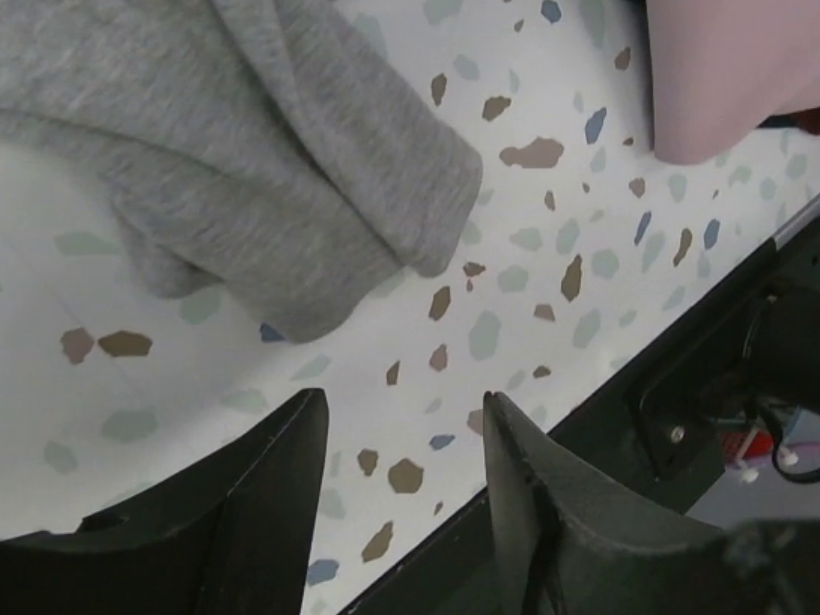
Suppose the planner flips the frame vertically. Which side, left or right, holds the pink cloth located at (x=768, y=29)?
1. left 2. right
2. right
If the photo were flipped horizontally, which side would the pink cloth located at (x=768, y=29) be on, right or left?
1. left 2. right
1. left
